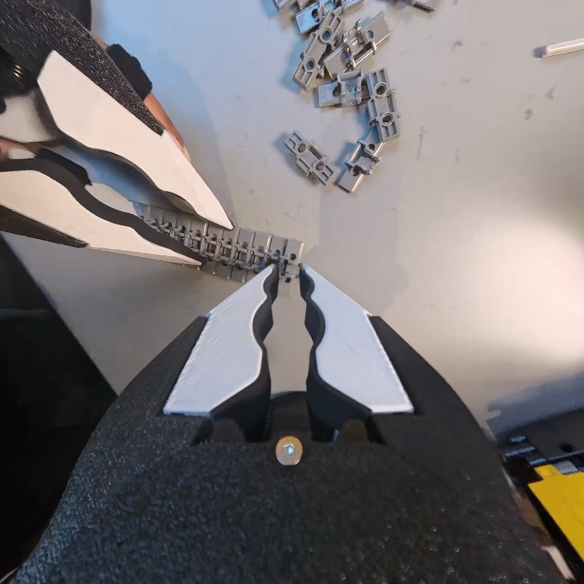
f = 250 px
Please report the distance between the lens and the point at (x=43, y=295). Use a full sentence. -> The camera is separated from the point at (x=43, y=295) by 22.0 centimetres.
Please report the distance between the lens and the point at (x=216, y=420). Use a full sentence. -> The camera is separated from the point at (x=216, y=420) by 6.2 centimetres.
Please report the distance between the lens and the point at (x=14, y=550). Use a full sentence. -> The camera is separated from the point at (x=14, y=550) by 17.4 centimetres.
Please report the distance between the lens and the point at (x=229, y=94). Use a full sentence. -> The camera is separated from the point at (x=229, y=94) by 16.1 centimetres.
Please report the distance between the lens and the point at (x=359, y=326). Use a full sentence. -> The camera is separated from the point at (x=359, y=326) by 9.0 centimetres.
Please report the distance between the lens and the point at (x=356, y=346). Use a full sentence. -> The camera is separated from the point at (x=356, y=346) by 8.2 centimetres.
